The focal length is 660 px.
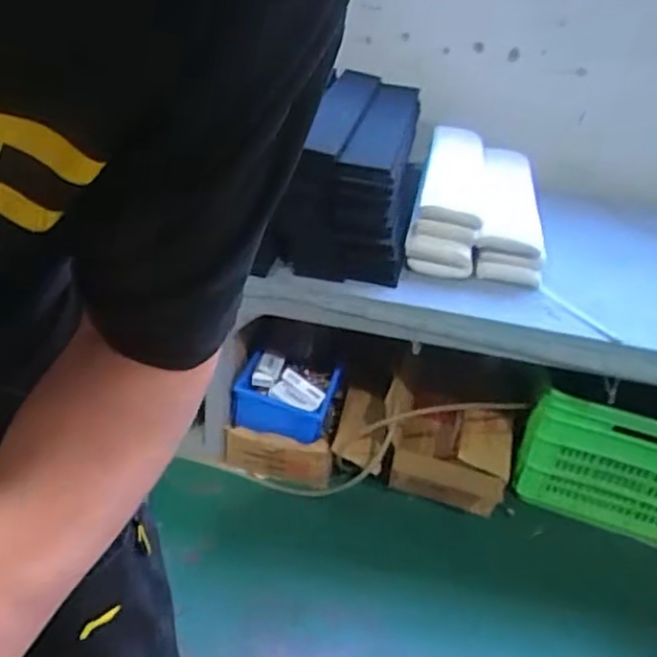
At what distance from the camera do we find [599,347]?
124.8 cm

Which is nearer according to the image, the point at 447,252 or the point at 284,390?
the point at 447,252

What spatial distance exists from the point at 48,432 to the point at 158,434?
0.05 m

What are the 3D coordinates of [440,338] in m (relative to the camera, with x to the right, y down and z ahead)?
(0.214, 0.019, 1.272)

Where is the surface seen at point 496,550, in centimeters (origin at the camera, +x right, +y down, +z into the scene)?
(40.5, 53.4, 160.0)

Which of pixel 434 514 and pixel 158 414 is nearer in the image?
pixel 158 414

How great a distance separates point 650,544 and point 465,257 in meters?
0.84

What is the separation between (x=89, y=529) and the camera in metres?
0.32

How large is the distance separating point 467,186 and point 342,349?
501 millimetres

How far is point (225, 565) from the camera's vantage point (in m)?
1.32

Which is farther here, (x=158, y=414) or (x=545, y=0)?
(x=545, y=0)

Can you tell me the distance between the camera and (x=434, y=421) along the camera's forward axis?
1.74 m

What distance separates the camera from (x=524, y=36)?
5.310ft

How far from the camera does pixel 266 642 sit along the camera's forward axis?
1.21 meters

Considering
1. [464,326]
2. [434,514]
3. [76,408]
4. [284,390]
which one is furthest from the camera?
[434,514]

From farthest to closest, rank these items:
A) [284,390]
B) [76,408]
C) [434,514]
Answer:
[434,514], [284,390], [76,408]

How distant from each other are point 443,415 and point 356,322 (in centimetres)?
57.6

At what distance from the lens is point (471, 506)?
1.50 metres

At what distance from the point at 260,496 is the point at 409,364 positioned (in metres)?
0.45

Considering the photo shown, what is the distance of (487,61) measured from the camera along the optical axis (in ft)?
5.39

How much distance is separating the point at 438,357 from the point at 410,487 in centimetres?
41.6

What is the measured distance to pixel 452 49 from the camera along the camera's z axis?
1677mm

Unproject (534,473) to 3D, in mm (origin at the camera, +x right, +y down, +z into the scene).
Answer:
(509, 358, 1638)
